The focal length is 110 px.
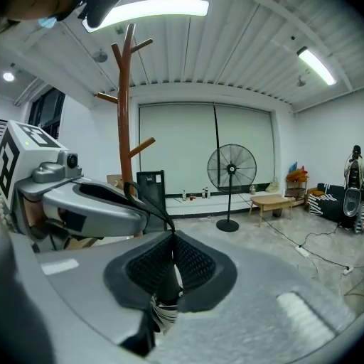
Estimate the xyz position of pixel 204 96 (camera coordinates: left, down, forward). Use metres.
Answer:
(-0.515, -1.822, 1.950)

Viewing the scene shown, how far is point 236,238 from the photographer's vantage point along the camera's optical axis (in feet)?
4.711

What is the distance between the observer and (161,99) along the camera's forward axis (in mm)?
1974

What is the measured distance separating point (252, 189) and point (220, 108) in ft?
6.650

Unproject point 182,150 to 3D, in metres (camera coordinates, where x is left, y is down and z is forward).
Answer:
(-0.012, -0.670, 2.225)

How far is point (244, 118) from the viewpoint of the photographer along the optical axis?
2243 millimetres

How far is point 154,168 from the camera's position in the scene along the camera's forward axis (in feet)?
7.297

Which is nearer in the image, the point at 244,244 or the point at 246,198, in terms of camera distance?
the point at 244,244

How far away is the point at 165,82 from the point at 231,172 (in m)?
2.212

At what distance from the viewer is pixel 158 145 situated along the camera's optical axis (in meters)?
2.172

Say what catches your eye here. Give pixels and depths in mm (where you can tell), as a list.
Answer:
- thin black strap (142, 196)
- black floor fan (232, 169): 1639 mm

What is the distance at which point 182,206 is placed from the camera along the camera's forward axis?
211.5 centimetres

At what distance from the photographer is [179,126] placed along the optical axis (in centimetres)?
215.6

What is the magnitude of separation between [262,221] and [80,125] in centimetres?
447.7

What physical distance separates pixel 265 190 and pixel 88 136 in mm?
4452

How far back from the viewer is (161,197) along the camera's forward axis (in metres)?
1.445

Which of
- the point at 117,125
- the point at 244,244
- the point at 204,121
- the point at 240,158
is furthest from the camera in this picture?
the point at 204,121
